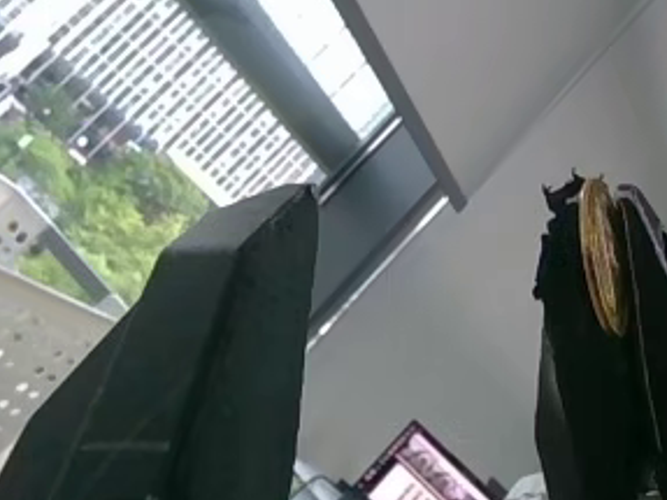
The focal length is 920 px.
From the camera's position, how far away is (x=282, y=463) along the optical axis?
0.089m

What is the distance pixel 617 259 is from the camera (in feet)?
0.454

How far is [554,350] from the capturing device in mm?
135

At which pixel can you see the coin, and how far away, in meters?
(600, 256), 0.144 meters

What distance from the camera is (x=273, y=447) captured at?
0.282 feet

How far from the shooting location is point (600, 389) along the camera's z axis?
134mm

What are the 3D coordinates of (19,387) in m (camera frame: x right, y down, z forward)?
(-0.175, 0.076, 0.552)

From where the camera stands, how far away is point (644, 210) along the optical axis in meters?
0.140

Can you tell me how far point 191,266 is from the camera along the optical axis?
8.0 centimetres

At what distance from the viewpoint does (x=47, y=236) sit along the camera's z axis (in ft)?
2.230
